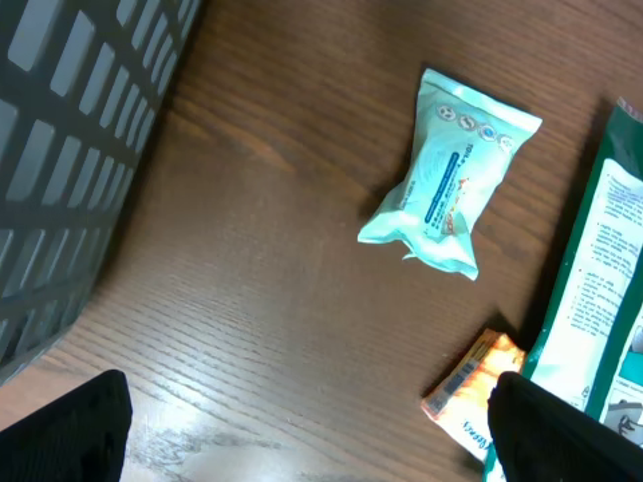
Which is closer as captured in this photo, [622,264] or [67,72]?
[67,72]

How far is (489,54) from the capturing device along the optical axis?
318 millimetres

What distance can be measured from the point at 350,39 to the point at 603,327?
0.858 ft

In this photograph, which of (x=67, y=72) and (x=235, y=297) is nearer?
(x=67, y=72)

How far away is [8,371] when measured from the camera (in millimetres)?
174

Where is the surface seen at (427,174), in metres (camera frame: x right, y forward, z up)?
(0.066, 0.276, 0.042)

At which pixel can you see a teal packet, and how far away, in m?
[450, 174], 0.278 m

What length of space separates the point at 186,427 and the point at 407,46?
1.016ft

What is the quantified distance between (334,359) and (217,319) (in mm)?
86

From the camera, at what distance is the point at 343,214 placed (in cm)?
30.7

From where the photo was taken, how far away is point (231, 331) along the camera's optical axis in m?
0.299

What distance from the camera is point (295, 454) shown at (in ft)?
0.994

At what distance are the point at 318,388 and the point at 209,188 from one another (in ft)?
0.521

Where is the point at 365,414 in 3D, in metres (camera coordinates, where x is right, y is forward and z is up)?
(0.031, 0.308, -0.123)

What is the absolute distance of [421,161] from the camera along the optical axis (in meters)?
0.277

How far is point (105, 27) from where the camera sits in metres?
0.148

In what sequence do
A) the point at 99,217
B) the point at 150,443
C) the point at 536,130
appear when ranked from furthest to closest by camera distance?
1. the point at 536,130
2. the point at 150,443
3. the point at 99,217

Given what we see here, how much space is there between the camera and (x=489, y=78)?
0.318 metres
